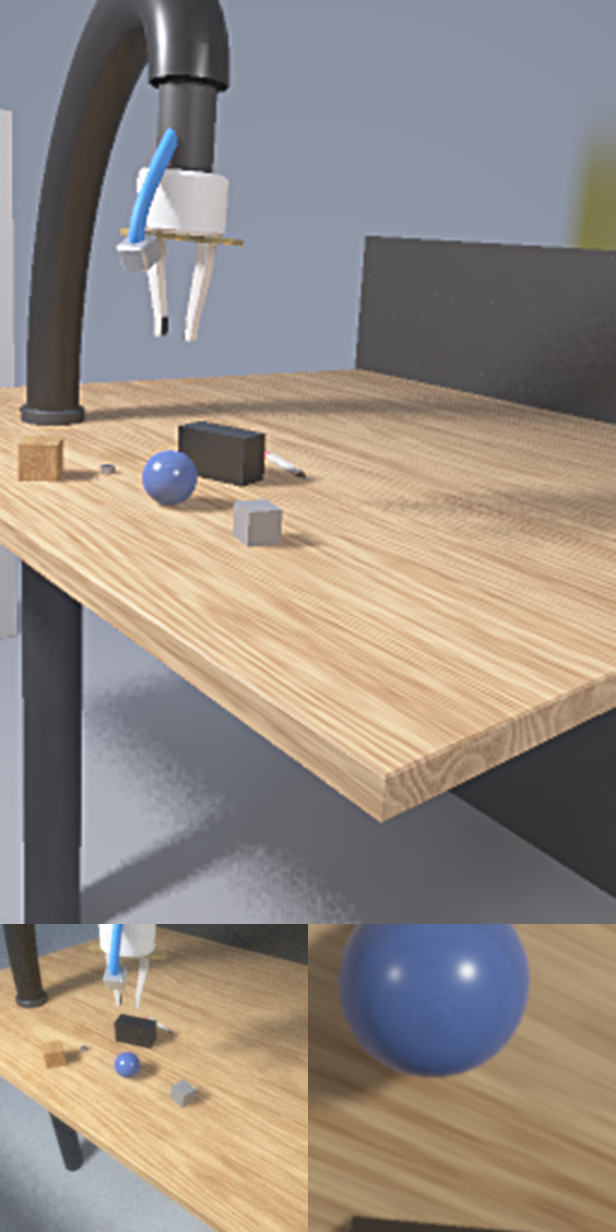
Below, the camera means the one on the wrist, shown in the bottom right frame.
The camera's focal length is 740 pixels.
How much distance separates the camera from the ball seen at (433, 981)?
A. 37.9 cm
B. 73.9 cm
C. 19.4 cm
C.
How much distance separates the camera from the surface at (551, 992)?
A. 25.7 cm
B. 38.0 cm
A.
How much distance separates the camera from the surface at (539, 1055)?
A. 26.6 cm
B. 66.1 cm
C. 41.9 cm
A.
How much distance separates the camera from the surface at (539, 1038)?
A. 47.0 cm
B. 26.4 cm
B.
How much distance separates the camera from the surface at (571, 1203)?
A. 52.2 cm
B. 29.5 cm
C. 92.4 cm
B.
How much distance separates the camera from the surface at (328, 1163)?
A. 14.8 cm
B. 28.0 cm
B.
